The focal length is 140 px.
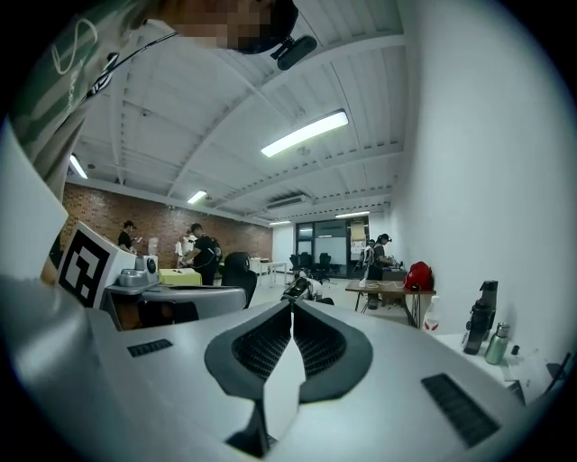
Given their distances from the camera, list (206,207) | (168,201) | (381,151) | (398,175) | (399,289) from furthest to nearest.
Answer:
(206,207) → (168,201) → (398,175) → (381,151) → (399,289)

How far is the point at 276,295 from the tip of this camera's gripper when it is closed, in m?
3.60

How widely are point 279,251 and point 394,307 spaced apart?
381.1 cm

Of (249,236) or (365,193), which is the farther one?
(249,236)

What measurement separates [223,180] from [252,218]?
2107 millimetres

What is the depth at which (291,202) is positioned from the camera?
3.87m

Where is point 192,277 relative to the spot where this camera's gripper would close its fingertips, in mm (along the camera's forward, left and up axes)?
(1658, 1527, -603)

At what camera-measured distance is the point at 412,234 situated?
6.041 feet

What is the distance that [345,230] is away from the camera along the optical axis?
4573 mm

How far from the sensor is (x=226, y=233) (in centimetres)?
472.0

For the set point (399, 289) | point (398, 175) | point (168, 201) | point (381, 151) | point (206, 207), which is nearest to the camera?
point (399, 289)

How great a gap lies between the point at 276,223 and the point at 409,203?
403.2cm

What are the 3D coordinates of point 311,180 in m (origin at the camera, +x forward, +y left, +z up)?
(3.212, -0.462, 1.322)

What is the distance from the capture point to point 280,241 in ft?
16.24

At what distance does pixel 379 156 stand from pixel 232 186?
3.44 metres

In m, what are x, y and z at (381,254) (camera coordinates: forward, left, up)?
(2.622, -1.916, -0.437)

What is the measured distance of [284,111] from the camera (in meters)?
1.40

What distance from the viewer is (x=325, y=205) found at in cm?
456.5

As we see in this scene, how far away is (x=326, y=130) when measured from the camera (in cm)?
129.2

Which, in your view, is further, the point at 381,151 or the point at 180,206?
the point at 180,206

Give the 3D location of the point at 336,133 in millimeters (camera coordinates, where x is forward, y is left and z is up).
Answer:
(1755, -671, 1536)

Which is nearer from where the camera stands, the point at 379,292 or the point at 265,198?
the point at 379,292

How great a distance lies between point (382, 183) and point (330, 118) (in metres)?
2.75

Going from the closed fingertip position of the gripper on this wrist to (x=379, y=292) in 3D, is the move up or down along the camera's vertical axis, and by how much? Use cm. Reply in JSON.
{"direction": "down", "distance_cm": 57.9}

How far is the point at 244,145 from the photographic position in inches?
79.05

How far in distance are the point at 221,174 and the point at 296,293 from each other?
9.779 feet

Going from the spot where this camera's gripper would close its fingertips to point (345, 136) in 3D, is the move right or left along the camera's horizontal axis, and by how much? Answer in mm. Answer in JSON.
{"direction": "right", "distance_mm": 832}
